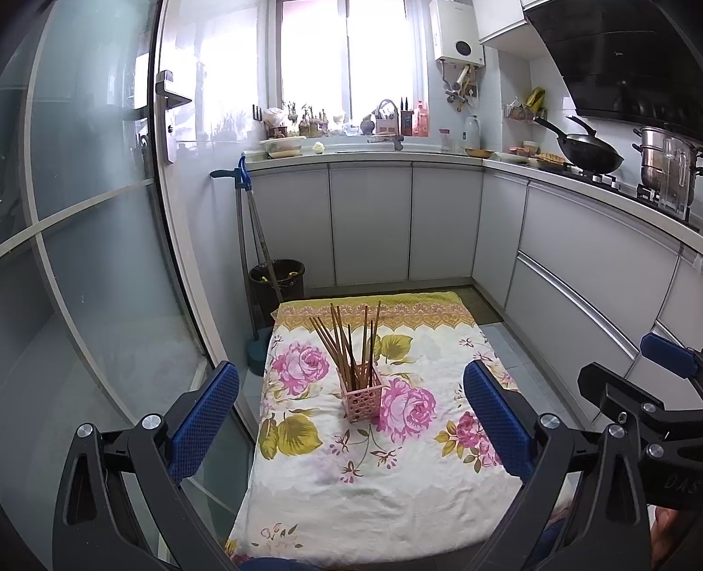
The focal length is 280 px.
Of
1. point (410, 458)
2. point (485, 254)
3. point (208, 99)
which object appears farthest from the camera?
point (485, 254)

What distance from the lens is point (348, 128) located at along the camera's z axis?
5.444ft

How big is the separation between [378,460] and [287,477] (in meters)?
0.17

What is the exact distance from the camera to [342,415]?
0.53m

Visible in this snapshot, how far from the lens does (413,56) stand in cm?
142.5

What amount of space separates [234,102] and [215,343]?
1047mm

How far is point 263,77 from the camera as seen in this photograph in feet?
4.69

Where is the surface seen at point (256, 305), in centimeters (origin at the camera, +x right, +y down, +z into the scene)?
(-44.7, 9.3, 124.5)

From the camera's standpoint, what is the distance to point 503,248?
1.18 m

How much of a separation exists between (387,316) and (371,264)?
649mm

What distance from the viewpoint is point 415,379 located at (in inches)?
24.15

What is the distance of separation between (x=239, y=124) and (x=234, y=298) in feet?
2.62

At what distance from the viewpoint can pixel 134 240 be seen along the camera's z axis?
30.6 centimetres

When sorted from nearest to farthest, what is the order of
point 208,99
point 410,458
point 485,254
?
point 410,458 → point 208,99 → point 485,254

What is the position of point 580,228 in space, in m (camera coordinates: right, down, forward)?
(0.755, -0.191, 0.669)

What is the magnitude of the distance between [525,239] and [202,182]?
4.038 feet

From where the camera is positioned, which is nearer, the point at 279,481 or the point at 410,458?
the point at 279,481

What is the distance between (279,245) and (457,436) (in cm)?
116.9

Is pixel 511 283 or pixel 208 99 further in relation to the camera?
pixel 511 283

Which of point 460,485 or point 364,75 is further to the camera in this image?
point 364,75

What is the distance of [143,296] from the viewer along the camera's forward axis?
0.33 meters

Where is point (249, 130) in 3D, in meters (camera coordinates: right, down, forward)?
(-0.534, -0.812, 1.221)

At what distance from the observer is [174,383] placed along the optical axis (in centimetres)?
37.4
